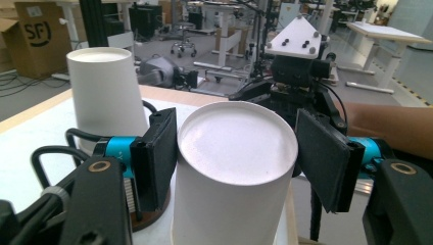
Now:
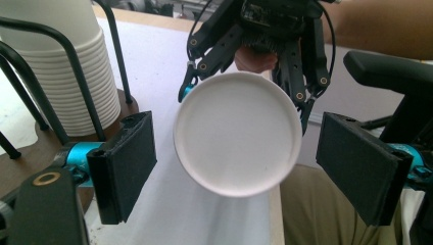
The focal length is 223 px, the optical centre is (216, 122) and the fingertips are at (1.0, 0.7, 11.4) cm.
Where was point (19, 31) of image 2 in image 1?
[91, 141]
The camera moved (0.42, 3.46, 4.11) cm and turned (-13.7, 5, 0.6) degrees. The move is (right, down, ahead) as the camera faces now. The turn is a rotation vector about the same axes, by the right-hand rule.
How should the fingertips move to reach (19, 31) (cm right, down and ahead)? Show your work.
Same point in image 1: (91, 141)
Lens distortion: small
Without the rotation = (91, 141) rotated by (13.7, -5, -0.6) degrees = (63, 88)
Disparity in y = 88 - 31 = 57 px
Pixels from centre = 88 - 122 = -34 px
Depth = (focal length · move down - pixels from centre · move ahead) / disparity = (223 · 3.46 - (-34) · 4.11) / 57 = (771.58 - (-139.74)) / 57 = 911.32 / 57 = 16.0 cm
Right of the camera ≈ -14.3 cm
Down from the camera ≈ -6.6 cm
From the fingertips = (right, down, depth) - fingertips = (-14.3, -6.6, 16.0) - (1.0, 0.7, 11.4) = (-15.3, -7.3, 4.6) cm
Between the fingers? no
